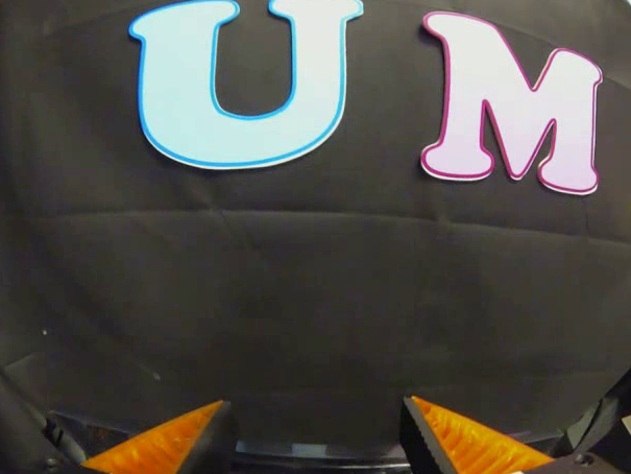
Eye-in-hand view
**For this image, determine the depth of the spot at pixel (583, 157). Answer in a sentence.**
The spot at pixel (583, 157) sits about 311 mm away.

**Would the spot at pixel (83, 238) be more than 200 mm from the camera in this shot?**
Yes.

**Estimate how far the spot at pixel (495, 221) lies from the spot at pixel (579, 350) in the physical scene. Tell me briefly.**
Best guess: 342 mm.

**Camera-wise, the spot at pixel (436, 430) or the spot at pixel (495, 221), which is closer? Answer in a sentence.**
The spot at pixel (436, 430) is closer to the camera.

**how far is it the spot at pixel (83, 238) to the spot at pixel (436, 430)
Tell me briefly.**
Straight line: 465 mm.

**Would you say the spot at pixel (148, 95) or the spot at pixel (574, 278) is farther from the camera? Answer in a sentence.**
The spot at pixel (574, 278) is more distant.

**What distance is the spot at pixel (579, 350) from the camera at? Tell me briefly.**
Maybe 409 mm.

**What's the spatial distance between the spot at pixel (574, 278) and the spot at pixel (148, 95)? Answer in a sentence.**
They're about 612 mm apart.

